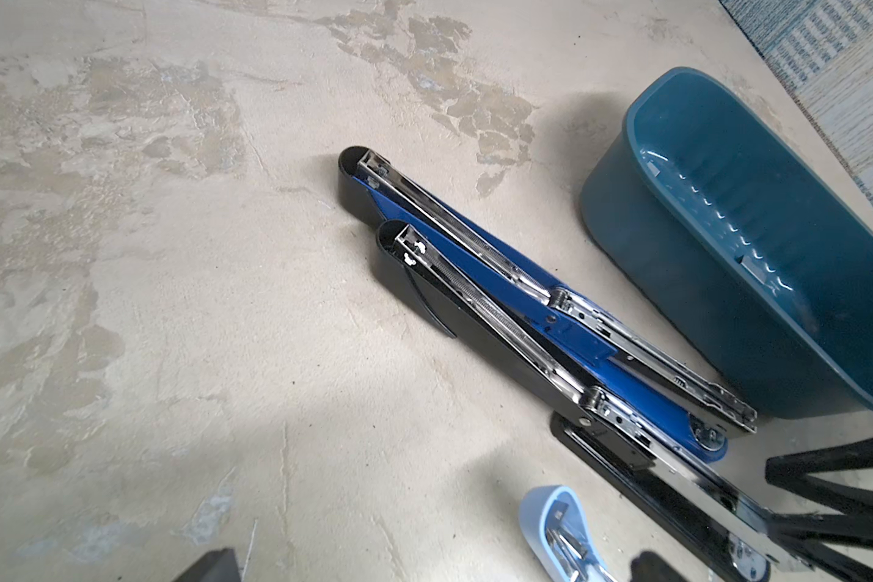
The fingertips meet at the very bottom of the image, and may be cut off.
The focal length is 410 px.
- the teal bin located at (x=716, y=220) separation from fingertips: 40.0 cm
